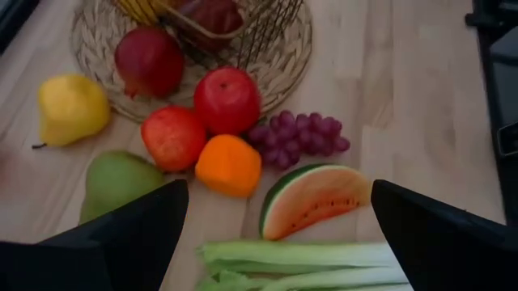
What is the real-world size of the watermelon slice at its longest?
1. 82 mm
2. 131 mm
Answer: 2.
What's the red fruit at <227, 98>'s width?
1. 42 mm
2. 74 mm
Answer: 2.
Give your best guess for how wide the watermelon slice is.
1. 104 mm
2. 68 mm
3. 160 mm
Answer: 2.
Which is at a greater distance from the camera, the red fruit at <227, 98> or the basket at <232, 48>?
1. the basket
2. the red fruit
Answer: 1.
